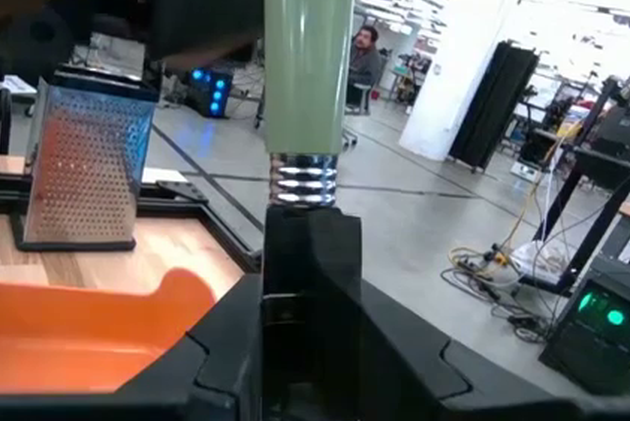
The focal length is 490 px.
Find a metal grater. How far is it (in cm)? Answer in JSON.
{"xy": [86, 159], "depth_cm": 49.9}
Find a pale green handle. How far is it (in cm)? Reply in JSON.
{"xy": [312, 45], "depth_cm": 8.0}
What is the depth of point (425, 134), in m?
5.400
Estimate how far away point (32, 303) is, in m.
0.375
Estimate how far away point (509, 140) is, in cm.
540.3
